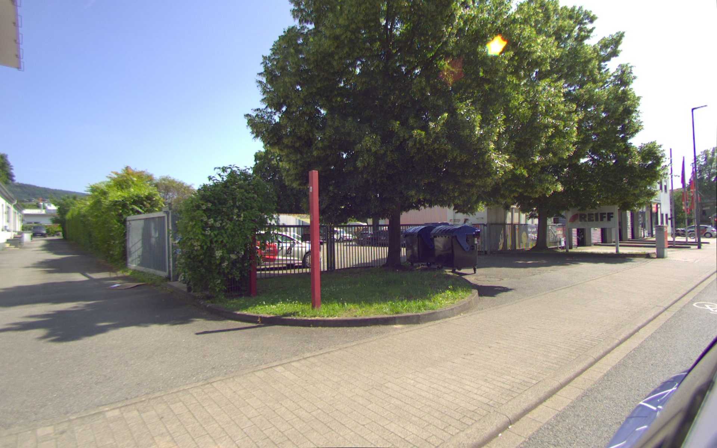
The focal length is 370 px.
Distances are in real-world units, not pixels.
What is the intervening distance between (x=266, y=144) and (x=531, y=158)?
21.3 feet

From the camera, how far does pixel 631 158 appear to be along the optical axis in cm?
1594

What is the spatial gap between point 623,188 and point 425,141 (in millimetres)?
13104

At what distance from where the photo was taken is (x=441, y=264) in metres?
11.8

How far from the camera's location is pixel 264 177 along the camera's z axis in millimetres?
7456

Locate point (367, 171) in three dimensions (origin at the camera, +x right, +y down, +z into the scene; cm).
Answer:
(30, -100, 797)

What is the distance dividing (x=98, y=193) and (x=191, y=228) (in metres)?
10.7

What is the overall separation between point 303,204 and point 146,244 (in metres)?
4.66

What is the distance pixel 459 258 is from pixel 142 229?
9.30 m

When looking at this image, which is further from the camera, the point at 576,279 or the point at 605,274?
the point at 605,274

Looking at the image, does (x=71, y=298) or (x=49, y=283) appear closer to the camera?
(x=71, y=298)

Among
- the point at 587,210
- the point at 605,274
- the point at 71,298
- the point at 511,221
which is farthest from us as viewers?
the point at 511,221

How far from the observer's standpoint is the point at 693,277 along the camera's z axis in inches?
406

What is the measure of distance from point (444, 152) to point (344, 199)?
9.25 feet

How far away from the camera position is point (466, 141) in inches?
291

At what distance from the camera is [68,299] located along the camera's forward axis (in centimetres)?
702

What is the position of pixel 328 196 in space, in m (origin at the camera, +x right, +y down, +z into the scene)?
(-0.61, -0.54, 8.90)

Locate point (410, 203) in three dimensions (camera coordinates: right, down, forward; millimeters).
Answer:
(1753, -486, 11380)

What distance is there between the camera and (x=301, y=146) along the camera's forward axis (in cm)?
950

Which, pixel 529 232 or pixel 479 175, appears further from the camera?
pixel 529 232

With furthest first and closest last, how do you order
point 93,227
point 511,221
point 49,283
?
point 511,221, point 93,227, point 49,283

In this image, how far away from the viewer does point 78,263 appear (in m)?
14.6

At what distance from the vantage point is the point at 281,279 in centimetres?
930
